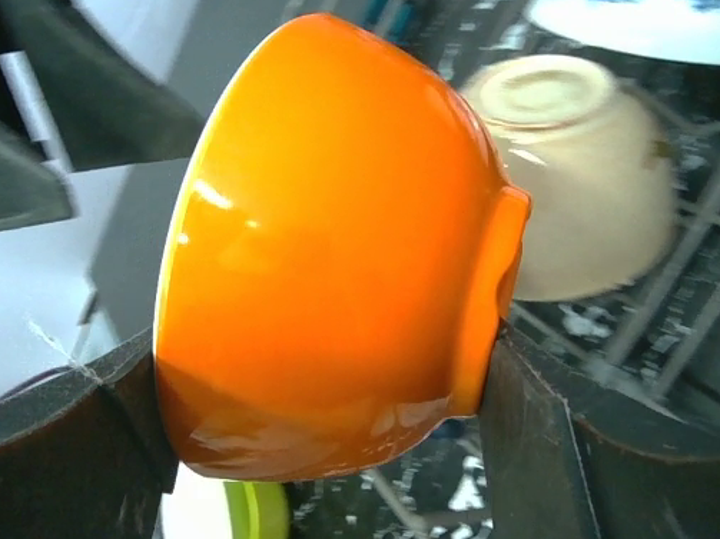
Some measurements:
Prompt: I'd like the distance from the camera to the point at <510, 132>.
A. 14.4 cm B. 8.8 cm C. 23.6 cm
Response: C. 23.6 cm

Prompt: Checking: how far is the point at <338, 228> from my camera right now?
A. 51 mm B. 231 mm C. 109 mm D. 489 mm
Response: C. 109 mm

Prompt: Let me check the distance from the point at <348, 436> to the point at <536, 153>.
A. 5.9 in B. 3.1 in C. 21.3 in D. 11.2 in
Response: A. 5.9 in

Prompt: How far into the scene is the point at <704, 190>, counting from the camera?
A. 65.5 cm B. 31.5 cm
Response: B. 31.5 cm

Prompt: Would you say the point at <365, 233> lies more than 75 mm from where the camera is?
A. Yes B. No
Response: A. Yes

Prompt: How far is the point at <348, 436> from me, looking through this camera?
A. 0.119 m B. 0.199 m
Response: A. 0.119 m

